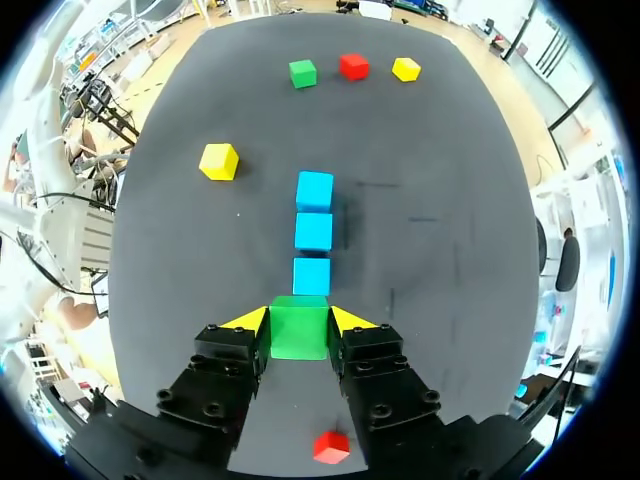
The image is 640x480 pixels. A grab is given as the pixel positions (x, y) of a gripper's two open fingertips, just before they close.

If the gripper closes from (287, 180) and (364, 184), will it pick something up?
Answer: No

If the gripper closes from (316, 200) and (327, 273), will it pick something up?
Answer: Yes

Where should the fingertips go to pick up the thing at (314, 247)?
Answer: [[286, 233], [341, 238]]

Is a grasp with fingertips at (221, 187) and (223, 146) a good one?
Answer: Yes

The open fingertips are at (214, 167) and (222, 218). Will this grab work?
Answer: No

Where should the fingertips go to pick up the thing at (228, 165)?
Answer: [[222, 140], [225, 194]]

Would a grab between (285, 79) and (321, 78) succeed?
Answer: Yes

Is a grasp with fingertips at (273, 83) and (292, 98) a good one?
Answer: No

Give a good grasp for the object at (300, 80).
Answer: [[284, 81], [321, 75]]

